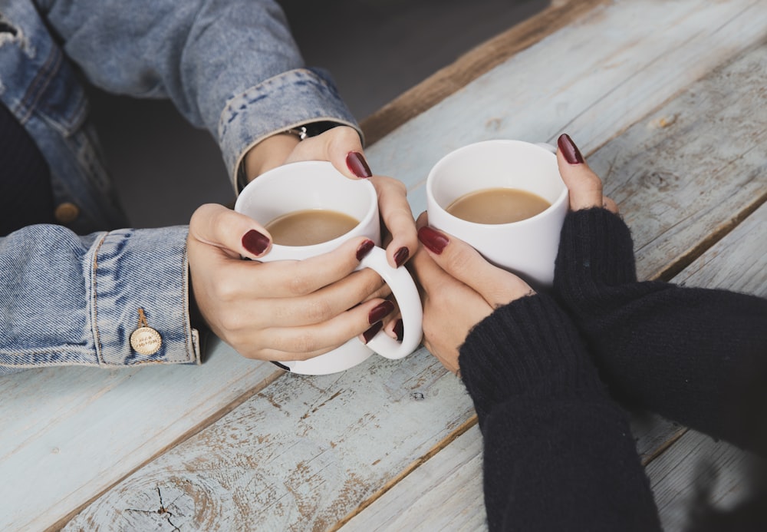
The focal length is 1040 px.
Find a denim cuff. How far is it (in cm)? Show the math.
Location: (278, 111)
Edges: (219, 137), (334, 87)
Size in the image = √((334 − 219)² + (137 − 87)²) = 125 px
Physical size ≈ 8.9 cm
Distance = focal length × physical size ÷ size in the image = 1040 × 8.9 ÷ 125 = 74.0 cm
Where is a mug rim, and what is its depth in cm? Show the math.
Location: (470, 223)
Edges: (427, 177), (568, 194)
Size in the image = √((568 − 427)² + (194 − 177)²) = 142 px
Physical size ≈ 7.8 cm
Distance = focal length × physical size ÷ size in the image = 1040 × 7.8 ÷ 142 = 57.1 cm
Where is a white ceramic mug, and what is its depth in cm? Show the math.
Location: (353, 204)
Edges: (287, 164), (394, 358)
Size in the image = √((394 − 287)² + (358 − 164)²) = 222 px
Physical size ≈ 12.7 cm
Distance = focal length × physical size ÷ size in the image = 1040 × 12.7 ÷ 222 = 59.5 cm
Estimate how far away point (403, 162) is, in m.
0.74
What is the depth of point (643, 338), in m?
0.56
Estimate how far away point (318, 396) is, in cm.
59.5
